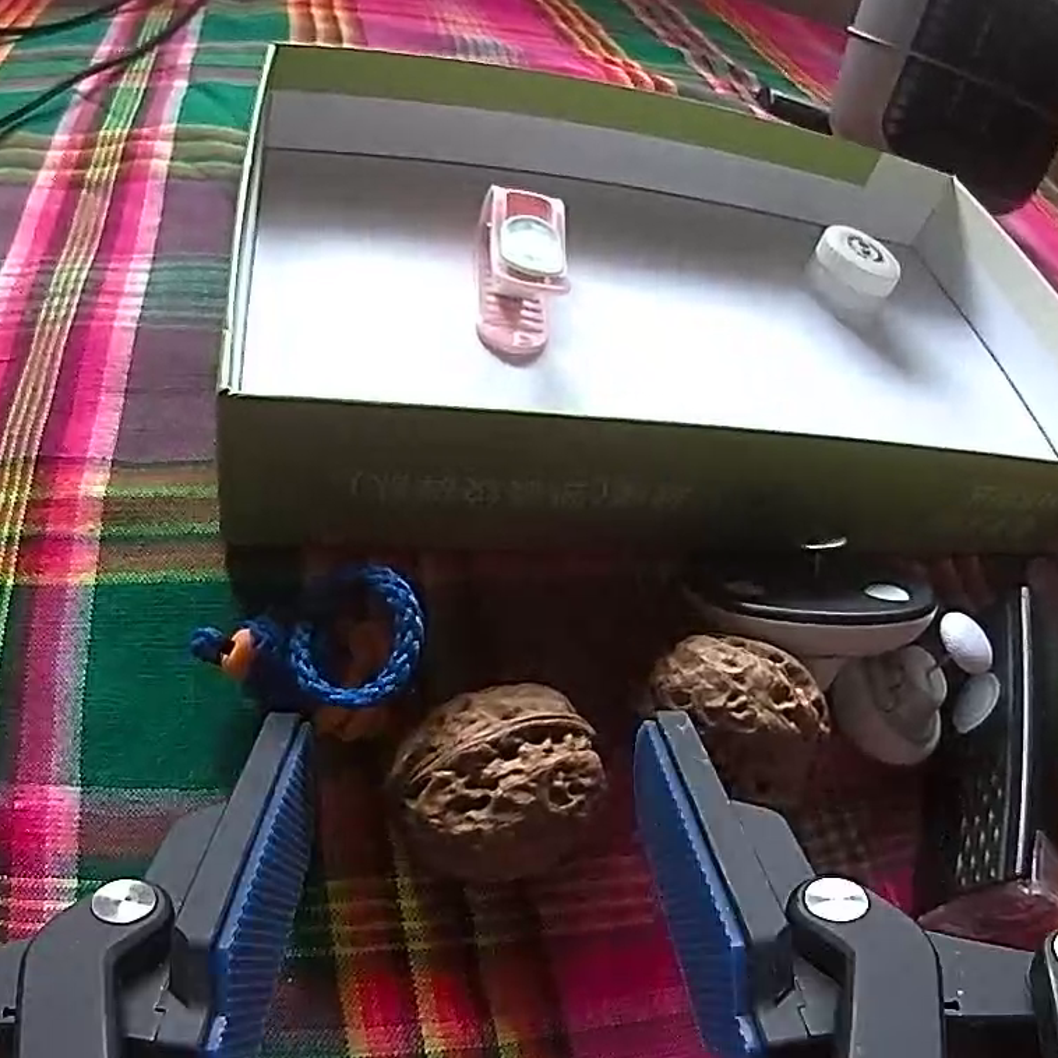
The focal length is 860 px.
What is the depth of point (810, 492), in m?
0.155
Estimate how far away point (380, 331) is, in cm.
18.9
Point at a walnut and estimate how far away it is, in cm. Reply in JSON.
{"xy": [494, 786], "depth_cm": 10.8}
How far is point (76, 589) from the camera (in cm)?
13.5
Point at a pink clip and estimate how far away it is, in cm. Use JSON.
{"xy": [518, 237], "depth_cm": 18.5}
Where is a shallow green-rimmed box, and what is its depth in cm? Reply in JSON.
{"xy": [494, 458], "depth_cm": 13.4}
